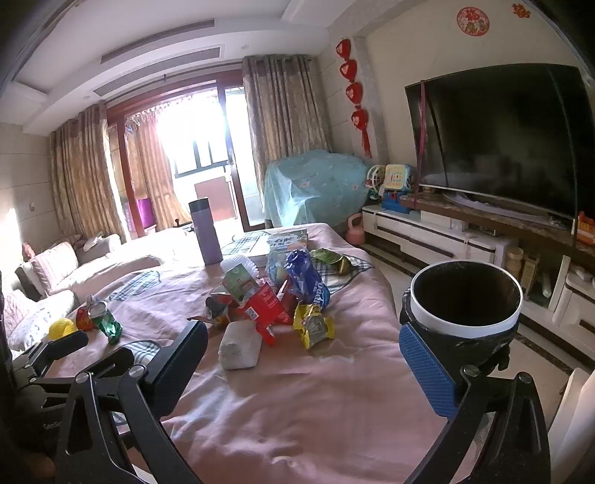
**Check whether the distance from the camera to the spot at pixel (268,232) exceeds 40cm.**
yep

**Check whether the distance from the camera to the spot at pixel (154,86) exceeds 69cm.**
yep

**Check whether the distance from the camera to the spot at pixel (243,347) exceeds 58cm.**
nope

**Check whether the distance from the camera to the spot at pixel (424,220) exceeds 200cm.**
nope

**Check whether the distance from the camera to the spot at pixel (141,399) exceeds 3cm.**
yep

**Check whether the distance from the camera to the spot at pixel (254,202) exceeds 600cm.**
nope

